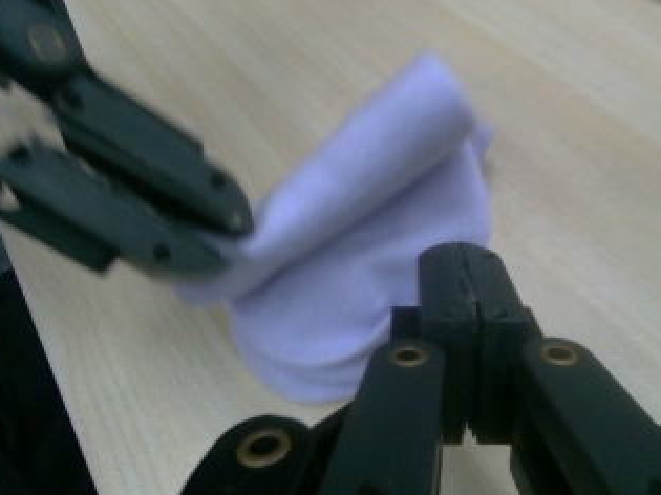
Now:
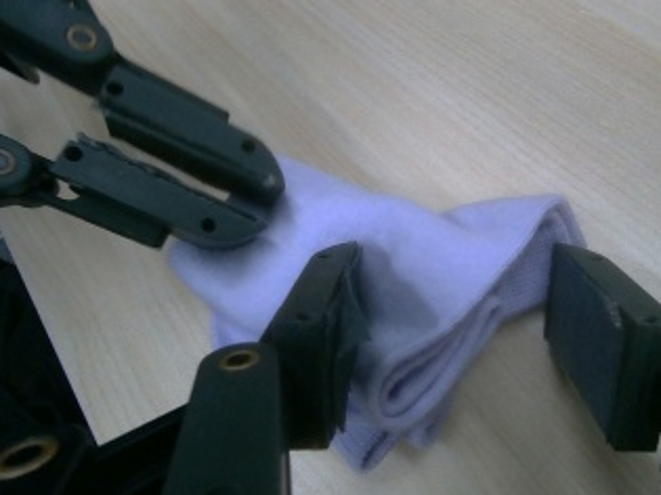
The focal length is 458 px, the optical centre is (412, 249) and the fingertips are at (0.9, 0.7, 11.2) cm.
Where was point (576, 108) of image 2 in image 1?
[564, 168]
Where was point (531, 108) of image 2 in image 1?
[527, 165]
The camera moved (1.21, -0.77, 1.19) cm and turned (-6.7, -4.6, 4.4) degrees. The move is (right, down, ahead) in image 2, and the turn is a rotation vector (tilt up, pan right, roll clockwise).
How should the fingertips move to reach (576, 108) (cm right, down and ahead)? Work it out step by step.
Match in image 1: (564, 168)
Lens distortion: small
Corrected for the turn = (564, 168) rotated by (6.7, 4.6, -4.4) degrees = (602, 94)
Parallax in x = 602 - 576 = 26 px
Pixels from centre = 602 - 412 = 190 px
Depth = (focal length * move right - pixels from centre * move ahead) / parallax = (458 * 1.21 - 190 * 1.19) / 26 = (554.18 - 226.1) / 26 = 328.08 / 26 = 12.6 cm
Right of the camera = (x - centre x) * depth / focal length = (576 - 412) * 12.6 / 458 = 4.5 cm
Down from the camera = (y - centre y) * depth / focal length = (108 - 249) * 12.6 / 458 = -3.9 cm
From the fingertips = (right, down, depth) - fingertips = (4.5, -3.9, 12.6) - (0.9, 0.7, 11.2) = (3.6, -4.6, 1.4) cm
Between the fingers? no
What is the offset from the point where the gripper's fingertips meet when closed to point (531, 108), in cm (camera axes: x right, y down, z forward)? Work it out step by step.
Match in image 1: (527, 165)
Lens distortion: small
Corrected for the turn = (527, 165) rotated by (6.7, 4.6, -4.4) degrees = (562, 95)
Parallax in x = 562 - 531 = 31 px
Pixels from centre = 562 - 412 = 150 px
Depth = (focal length * move right - pixels from centre * move ahead) / parallax = (458 * 1.21 - 150 * 1.19) / 31 = (554.18 - 178.5) / 31 = 375.68 / 31 = 12.1 cm
Right of the camera = (x - centre x) * depth / focal length = (531 - 412) * 12.1 / 458 = 3.1 cm
Down from the camera = (y - centre y) * depth / focal length = (108 - 249) * 12.1 / 458 = -3.7 cm
From the fingertips = (right, down, depth) - fingertips = (3.1, -3.7, 12.1) - (0.9, 0.7, 11.2) = (2.2, -4.4, 0.9) cm
Between the fingers? no
